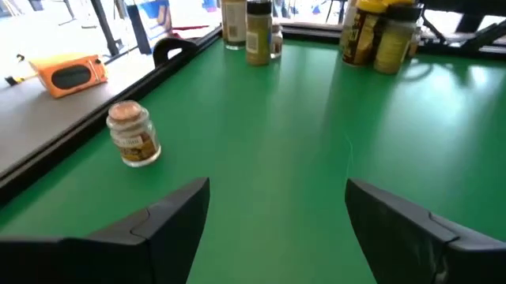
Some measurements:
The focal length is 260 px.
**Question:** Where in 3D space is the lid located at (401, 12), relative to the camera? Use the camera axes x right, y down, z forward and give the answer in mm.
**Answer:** (216, -196, 375)

